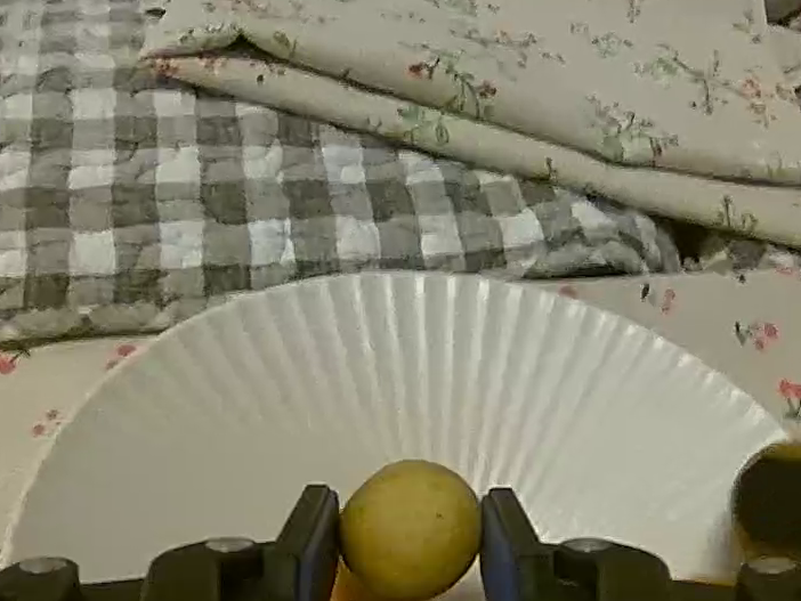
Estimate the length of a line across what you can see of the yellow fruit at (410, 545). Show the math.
Real size ≈ 2.4 cm
Opposite edges: (410, 461), (410, 600)
Size in the image = 600 - 461 = 139 px
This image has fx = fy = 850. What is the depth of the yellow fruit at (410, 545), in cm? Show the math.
Depth = focal length * real size / size in the image = 850 * 2.4 / 139 = 14.7 cm
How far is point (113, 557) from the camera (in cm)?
18.4
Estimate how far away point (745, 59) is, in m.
0.402
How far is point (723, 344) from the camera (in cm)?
30.0
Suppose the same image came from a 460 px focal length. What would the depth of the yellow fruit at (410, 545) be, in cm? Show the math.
Depth = focal length * real size / size in the image = 460 * 2.4 / 139 = 7.9 cm
